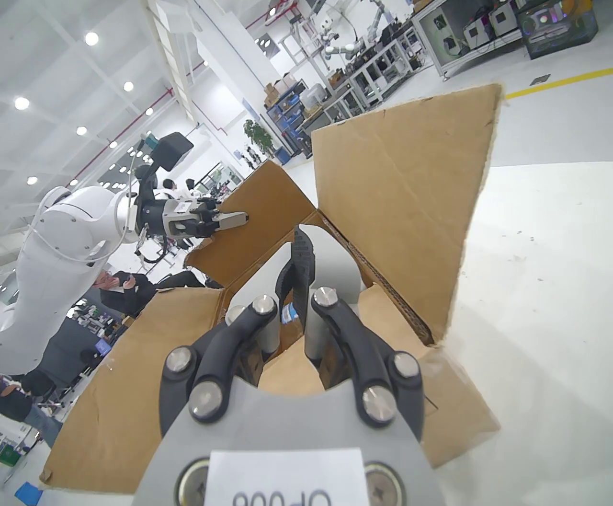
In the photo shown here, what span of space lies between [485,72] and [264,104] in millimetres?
4583

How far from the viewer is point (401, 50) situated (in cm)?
408.2

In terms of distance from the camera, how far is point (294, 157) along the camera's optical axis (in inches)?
247.68

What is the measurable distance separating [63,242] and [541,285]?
0.596m

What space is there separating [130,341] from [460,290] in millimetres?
425

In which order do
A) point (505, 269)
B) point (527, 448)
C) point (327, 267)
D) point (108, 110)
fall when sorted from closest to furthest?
1. point (327, 267)
2. point (527, 448)
3. point (505, 269)
4. point (108, 110)

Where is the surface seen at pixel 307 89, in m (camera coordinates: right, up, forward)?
(0.237, 3.563, 5.208)

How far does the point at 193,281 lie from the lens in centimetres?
246.2

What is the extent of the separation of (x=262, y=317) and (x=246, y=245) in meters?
0.301

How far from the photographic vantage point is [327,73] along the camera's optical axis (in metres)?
5.083

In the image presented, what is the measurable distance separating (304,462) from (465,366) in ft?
0.903

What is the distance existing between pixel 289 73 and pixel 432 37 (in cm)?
341.7

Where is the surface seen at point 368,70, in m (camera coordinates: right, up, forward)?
(1.409, 3.415, 4.372)

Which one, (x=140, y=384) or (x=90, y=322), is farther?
(x=90, y=322)

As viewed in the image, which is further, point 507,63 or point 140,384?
point 507,63

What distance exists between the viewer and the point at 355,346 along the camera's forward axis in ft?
0.230

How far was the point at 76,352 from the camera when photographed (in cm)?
402.8

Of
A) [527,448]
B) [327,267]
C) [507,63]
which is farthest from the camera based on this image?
[507,63]

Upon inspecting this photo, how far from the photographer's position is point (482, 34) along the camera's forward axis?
7.619 ft

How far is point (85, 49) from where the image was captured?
13.243ft

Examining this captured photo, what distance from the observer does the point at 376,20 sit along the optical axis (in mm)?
4129

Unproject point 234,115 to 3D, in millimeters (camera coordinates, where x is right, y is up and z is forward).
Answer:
(-1783, 3651, 6469)

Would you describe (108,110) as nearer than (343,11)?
No
